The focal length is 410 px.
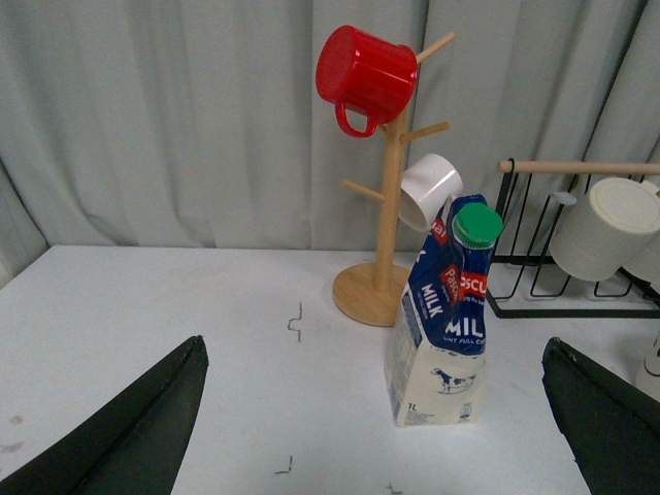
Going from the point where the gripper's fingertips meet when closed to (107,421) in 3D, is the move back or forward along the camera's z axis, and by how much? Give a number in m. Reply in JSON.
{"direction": "back", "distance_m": 0.032}

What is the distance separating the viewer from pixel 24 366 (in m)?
0.429

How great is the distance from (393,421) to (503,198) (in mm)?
288

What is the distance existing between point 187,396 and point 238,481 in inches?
11.25

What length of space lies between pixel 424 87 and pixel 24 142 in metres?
0.503

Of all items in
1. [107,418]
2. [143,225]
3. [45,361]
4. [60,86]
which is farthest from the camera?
[143,225]

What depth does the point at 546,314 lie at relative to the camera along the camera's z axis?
20.02 inches

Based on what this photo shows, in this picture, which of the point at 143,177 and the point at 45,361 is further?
the point at 143,177

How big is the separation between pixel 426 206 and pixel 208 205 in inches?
11.77

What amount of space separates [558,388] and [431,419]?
300mm

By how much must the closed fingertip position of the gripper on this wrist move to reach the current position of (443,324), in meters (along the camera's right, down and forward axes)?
(0.077, 0.032, 0.209)

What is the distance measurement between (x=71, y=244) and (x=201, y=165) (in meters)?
0.282

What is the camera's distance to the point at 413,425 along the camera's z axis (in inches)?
14.69

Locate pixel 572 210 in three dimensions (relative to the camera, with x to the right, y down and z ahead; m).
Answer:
(0.270, -0.048, 0.455)

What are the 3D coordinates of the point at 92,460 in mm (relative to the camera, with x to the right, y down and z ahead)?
(-36, 31, 62)

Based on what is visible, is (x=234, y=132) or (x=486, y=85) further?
(x=234, y=132)

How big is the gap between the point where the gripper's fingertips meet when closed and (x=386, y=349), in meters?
0.371

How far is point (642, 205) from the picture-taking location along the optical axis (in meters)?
0.417

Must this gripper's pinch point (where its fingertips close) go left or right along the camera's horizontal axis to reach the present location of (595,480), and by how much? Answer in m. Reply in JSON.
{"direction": "right", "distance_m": 0.046}

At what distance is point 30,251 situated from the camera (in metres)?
0.601

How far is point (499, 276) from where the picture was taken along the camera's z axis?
1.902 feet

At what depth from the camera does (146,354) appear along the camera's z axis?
0.448 m

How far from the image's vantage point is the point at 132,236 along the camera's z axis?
630mm

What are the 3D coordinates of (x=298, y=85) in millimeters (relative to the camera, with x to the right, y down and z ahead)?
(-37, -198, 483)

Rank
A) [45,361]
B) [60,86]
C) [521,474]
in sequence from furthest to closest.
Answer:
[60,86], [45,361], [521,474]

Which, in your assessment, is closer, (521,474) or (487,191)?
(521,474)

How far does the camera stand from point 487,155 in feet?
1.722
